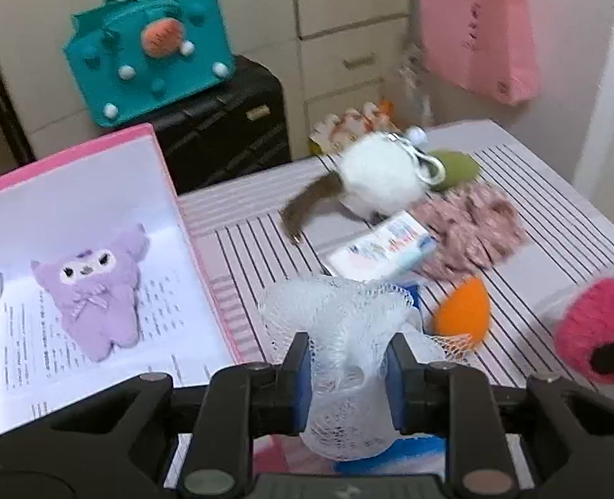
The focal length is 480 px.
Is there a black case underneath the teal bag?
Yes, the teal bag is sitting on a black case.
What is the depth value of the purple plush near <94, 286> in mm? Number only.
341
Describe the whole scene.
A dark two-fingered gripper reaches toward a bundle of white mesh on a light, striped surface cluttered with soft and colorful items. On the left, a purple plush lies in a white tray or box with a pink rim. Behind them are a teal bag on a black case, some drawers and a hanging pink bag.
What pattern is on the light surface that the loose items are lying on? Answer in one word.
Stripes
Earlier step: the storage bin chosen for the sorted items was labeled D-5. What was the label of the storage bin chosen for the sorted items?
The chosen storage bin was labeled D-5.
